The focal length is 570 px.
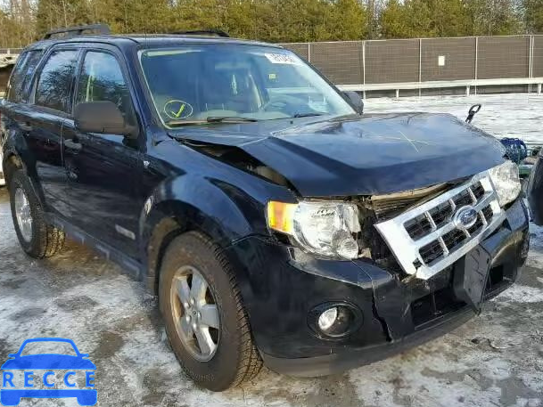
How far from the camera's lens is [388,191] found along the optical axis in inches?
96.9

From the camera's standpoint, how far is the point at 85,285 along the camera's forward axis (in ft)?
15.0

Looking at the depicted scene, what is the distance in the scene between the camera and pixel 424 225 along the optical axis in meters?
2.60

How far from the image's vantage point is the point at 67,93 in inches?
169

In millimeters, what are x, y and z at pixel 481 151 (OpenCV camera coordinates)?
(1074, -264, 2917)

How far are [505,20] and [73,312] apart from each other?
3429cm

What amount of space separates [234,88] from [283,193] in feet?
4.95

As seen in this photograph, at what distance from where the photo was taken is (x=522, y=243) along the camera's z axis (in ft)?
10.4

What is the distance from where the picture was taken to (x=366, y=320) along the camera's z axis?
2.47 meters

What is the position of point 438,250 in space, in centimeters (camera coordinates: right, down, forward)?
(77, 22, 262)

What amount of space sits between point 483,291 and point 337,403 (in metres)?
0.91

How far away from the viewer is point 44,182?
463 centimetres

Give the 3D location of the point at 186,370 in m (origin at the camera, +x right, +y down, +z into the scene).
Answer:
(-0.46, 0.90, 3.08)

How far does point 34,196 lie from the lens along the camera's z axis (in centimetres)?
486

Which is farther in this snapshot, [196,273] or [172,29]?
[172,29]

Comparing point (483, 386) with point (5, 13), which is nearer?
point (483, 386)

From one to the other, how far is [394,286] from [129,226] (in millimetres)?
1759

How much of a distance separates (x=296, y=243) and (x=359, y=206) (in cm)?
34

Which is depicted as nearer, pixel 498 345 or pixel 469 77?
pixel 498 345

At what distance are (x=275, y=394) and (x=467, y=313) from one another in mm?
1059

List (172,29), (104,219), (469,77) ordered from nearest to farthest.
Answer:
(104,219) → (469,77) → (172,29)

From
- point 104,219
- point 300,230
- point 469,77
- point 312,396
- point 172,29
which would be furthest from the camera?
point 172,29

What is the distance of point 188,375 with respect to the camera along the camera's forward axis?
308 centimetres
